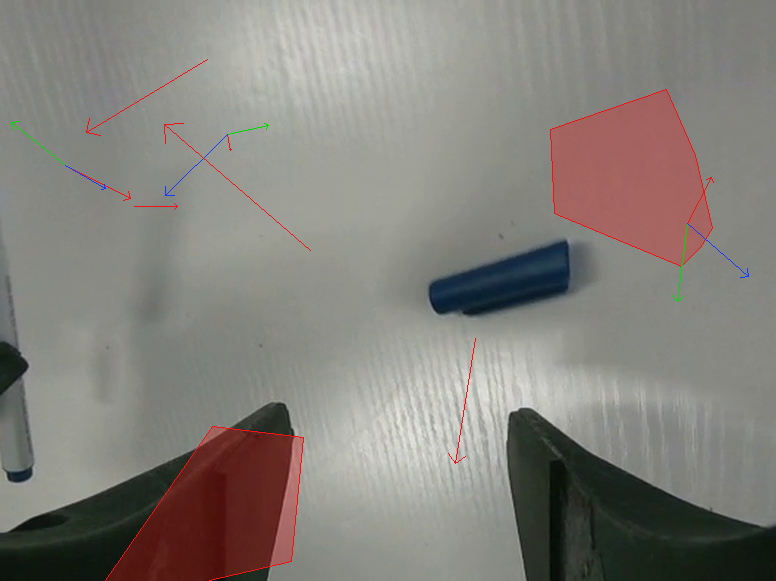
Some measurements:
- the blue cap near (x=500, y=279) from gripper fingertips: 4.4 cm
